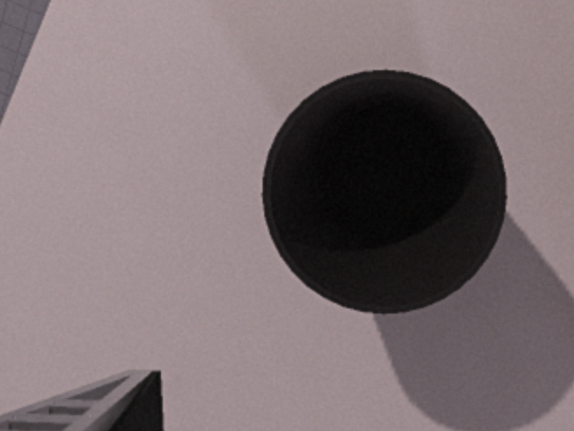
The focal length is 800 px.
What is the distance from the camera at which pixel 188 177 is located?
0.40 meters

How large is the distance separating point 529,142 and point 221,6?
154mm

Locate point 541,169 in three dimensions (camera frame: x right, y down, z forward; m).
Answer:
(0.121, -0.023, 0.375)

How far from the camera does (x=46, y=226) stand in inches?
16.17

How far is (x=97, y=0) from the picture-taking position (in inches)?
15.26

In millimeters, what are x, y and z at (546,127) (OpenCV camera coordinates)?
(122, -42, 371)

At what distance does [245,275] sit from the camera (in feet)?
1.32

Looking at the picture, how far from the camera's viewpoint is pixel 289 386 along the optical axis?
411mm

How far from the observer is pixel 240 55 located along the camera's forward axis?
0.38 metres

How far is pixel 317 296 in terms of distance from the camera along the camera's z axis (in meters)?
0.40

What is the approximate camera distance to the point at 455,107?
0.29 m
